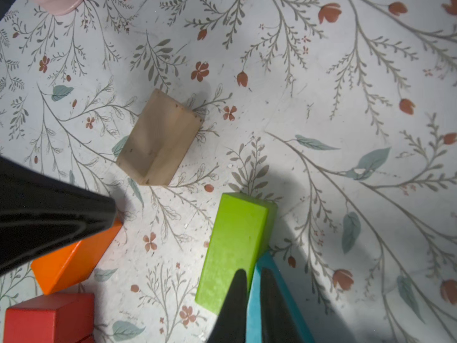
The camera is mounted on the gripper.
the tan block located at (167, 125) max extent: 5.8 cm
